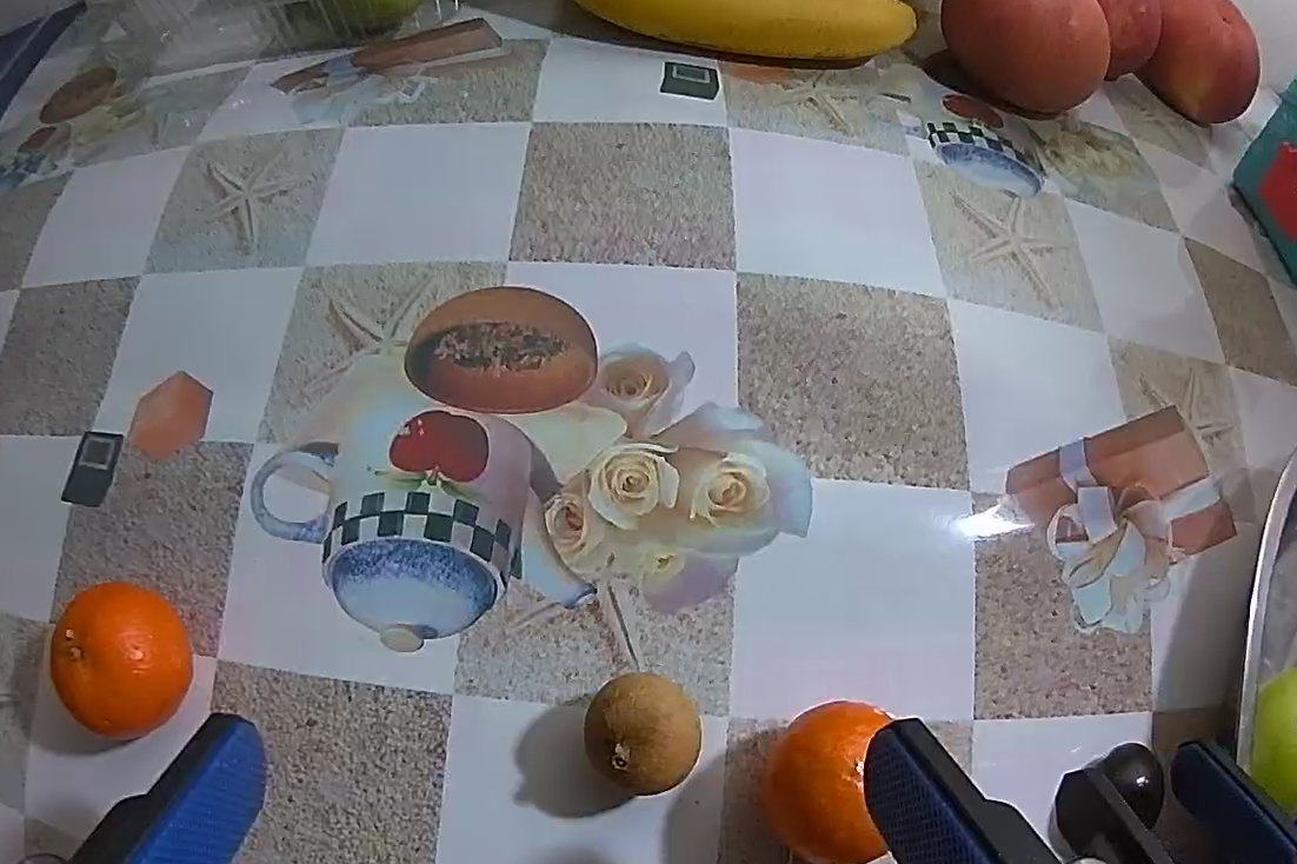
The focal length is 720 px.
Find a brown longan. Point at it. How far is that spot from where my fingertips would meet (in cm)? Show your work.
Where the fingertips would meet: at (556, 695), depth ≈ 13.1 cm
Brown longan: at (642, 730), depth ≈ 14.2 cm
Ahead = object depth − fingertip depth = 14.2 − 13.1 = 1.1 cm
Right of the fingertips ≈ 1.7 cm
Down from the fingertips ≈ 1.1 cm
Total distance = √(ahead² + right² + down²) = √(1.1² + 1.7² + 1.1²) = 2.3 cm
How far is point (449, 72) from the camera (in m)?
0.235
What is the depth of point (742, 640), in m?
0.168
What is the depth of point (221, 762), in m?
0.095
